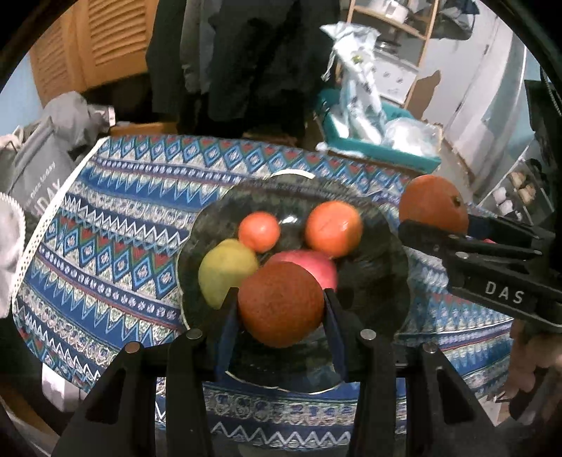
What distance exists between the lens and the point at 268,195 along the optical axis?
267 millimetres

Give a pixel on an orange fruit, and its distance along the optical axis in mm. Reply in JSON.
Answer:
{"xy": [333, 229], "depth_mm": 224}

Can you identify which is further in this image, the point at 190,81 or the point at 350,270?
the point at 190,81

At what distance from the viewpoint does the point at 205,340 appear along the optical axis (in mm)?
71

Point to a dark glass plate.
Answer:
(372,225)

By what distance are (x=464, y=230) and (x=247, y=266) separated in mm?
185

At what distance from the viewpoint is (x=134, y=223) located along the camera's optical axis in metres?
0.256

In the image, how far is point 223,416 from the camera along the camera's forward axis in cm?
14.3

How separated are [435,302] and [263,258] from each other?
24.3 cm

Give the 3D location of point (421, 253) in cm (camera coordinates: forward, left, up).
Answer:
(26.4, -20.6, -2.4)

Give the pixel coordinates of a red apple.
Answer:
[313, 265]

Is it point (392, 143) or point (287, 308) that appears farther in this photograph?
point (392, 143)

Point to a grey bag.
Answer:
(39, 169)

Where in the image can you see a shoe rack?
(516, 190)

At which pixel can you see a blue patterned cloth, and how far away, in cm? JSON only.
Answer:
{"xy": [116, 225], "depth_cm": 24.8}

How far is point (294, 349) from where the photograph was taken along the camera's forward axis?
0.670ft

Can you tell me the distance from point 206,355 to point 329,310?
0.185 ft

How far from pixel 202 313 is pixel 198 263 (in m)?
0.052

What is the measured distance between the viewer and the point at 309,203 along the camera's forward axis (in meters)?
0.274

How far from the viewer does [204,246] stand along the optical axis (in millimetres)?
224

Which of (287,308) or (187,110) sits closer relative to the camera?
(287,308)

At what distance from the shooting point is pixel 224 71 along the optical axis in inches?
13.99

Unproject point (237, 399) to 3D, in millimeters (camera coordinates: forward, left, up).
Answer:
(158, 40, -153)
